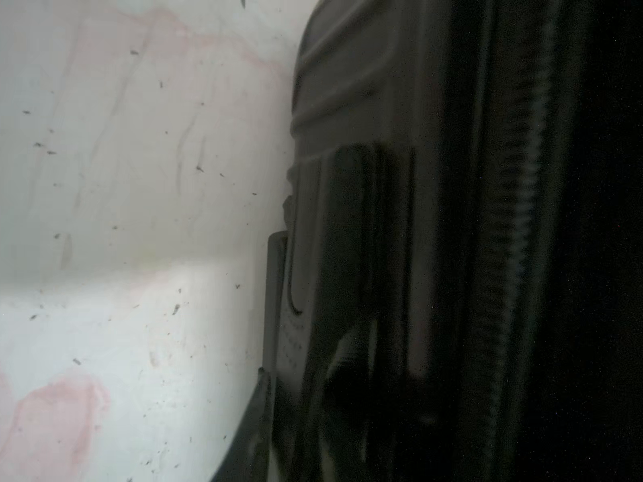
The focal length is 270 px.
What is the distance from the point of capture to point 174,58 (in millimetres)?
105

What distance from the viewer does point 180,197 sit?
0.114 metres

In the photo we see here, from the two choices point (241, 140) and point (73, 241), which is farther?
point (241, 140)

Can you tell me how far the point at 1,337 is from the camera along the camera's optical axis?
8.6 cm

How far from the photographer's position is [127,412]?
0.114 meters

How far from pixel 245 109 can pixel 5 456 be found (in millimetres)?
163

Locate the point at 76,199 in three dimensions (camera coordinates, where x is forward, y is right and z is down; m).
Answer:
(0.093, -0.094, -0.015)

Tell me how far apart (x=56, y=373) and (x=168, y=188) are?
3.20 inches

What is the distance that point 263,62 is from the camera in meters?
0.127

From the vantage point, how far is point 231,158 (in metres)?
0.125

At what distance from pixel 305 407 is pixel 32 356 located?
107 mm

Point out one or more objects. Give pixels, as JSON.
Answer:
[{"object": "zip", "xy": [517, 209]}]

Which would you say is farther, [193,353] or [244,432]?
[193,353]

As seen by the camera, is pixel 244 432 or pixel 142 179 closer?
pixel 244 432

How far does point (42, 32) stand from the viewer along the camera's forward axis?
0.081m

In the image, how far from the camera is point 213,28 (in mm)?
112

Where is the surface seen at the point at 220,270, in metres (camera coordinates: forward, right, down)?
(0.130, -0.051, 0.013)
